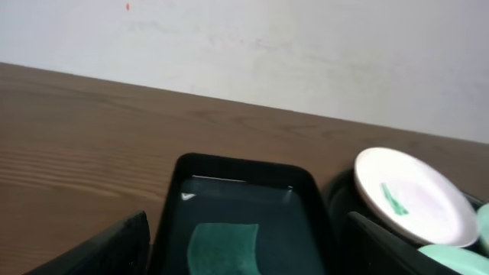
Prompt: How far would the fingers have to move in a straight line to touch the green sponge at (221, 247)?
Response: The fingertips are 6.4 in from the green sponge at (221, 247).

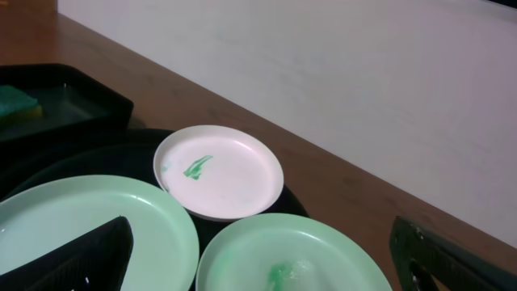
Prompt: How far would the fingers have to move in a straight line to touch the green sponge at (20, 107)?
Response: The fingertips are 16.1 in from the green sponge at (20, 107).

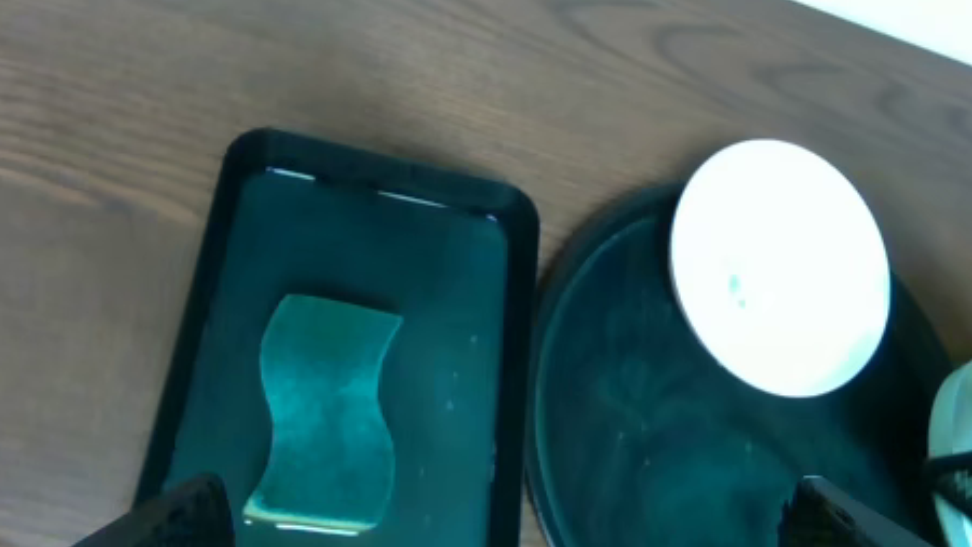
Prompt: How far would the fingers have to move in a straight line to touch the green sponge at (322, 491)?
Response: The fingertips are 11.1 in from the green sponge at (322, 491).

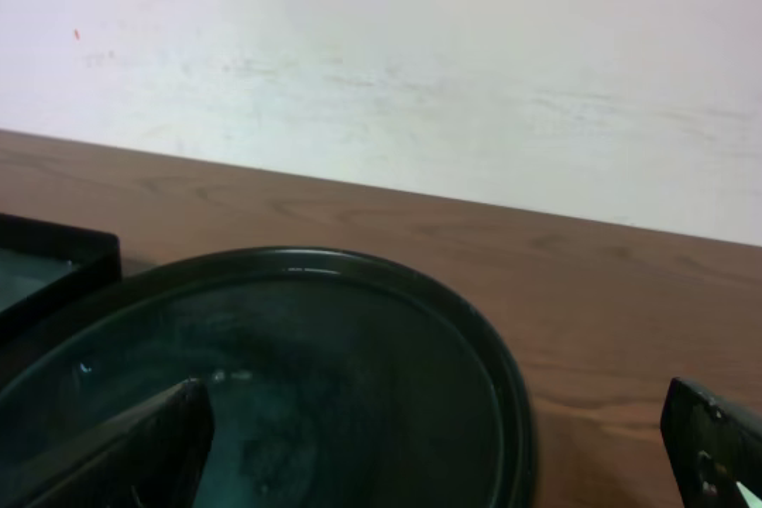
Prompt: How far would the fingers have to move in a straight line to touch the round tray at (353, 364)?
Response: The fingertips are 10.0 in from the round tray at (353, 364).

